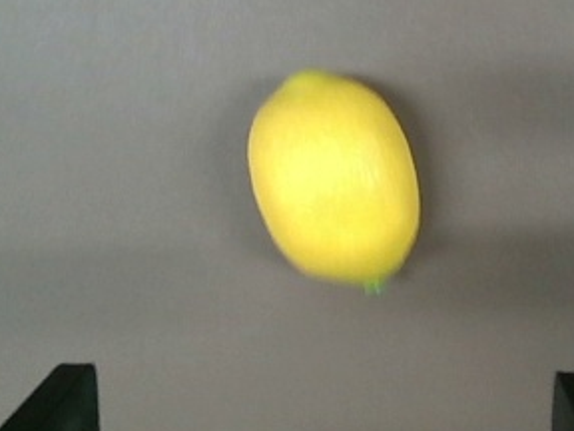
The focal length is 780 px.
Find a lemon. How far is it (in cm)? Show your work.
Position in the image: (331, 178)
Opposite edges: (334, 74), (334, 280)
Size in the image = 280 - 74 = 206 px
Actual size ≈ 7.9 cm
Distance = focal length × actual size / size in the image = 780 × 7.9 / 206 = 29.9 cm
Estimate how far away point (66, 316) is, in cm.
35.5
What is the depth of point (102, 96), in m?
0.346
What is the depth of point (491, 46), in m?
0.339
